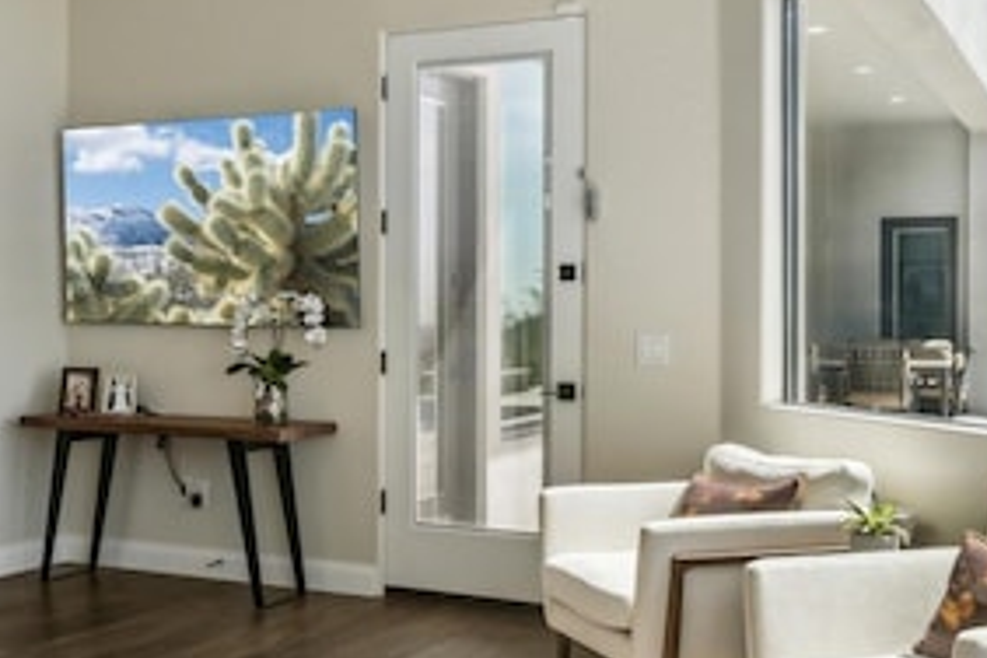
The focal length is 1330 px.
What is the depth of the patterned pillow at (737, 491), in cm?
391.8
